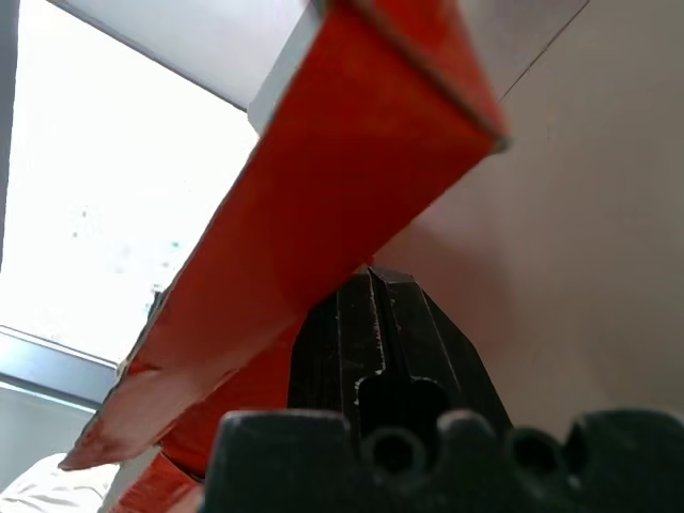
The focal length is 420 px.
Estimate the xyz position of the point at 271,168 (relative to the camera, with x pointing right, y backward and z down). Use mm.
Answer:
(-11, -68, -14)

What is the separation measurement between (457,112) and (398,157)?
0.011 meters

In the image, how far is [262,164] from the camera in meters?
0.068

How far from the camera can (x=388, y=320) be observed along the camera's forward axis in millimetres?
72

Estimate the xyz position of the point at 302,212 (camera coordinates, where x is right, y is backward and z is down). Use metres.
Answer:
(-0.006, -0.071, -0.007)

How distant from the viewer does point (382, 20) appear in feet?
0.178

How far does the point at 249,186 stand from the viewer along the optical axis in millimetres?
69

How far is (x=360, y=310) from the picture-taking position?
0.072m

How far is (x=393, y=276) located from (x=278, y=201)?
0.092 feet

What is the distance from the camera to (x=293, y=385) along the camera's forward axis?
0.067 metres

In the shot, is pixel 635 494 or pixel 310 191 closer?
pixel 635 494

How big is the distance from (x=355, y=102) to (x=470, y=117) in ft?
0.059

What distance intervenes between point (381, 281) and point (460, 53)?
4.1 cm

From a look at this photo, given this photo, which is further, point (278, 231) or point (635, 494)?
point (278, 231)

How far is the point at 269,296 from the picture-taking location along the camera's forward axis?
7.5cm

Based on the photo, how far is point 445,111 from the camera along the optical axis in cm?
6.3

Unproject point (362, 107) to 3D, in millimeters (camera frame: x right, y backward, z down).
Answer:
(4, -62, -22)

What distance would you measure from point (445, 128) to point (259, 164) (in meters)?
0.030

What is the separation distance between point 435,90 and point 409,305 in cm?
3.5

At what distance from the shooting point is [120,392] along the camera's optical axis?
10.4 cm
